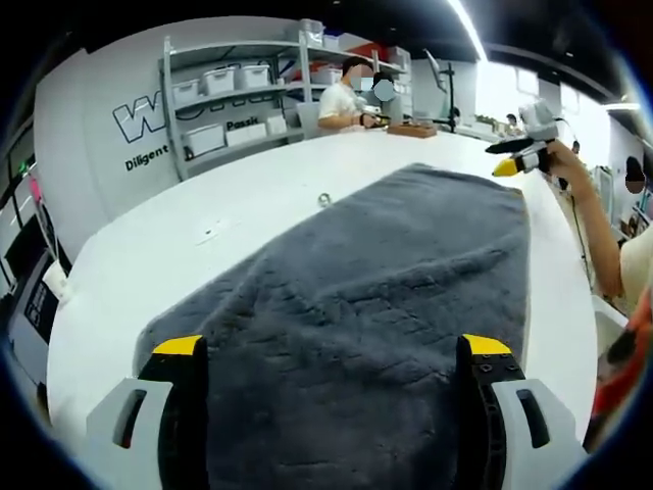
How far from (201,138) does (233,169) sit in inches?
60.40

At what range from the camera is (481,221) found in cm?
29.0

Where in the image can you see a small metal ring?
(324, 200)

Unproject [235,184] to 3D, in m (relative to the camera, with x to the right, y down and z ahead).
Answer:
(-0.262, -0.165, 0.539)

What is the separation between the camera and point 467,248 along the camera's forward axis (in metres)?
0.239

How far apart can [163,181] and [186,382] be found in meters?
2.600

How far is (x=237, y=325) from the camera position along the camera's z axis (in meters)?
0.174

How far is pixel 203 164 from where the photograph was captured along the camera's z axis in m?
2.022

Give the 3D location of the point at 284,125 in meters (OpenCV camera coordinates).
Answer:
(-0.567, -1.450, 2.315)

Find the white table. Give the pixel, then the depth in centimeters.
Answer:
(224, 214), 37.9 centimeters

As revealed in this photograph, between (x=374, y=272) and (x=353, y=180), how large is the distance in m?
0.296

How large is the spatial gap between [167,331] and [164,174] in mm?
2474

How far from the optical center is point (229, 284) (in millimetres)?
220

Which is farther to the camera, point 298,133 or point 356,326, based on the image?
point 298,133

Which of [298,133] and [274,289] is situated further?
[298,133]

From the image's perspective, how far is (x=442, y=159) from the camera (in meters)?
0.622

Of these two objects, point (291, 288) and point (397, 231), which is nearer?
point (291, 288)

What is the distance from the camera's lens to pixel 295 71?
7.813 feet

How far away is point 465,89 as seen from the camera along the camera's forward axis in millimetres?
3344
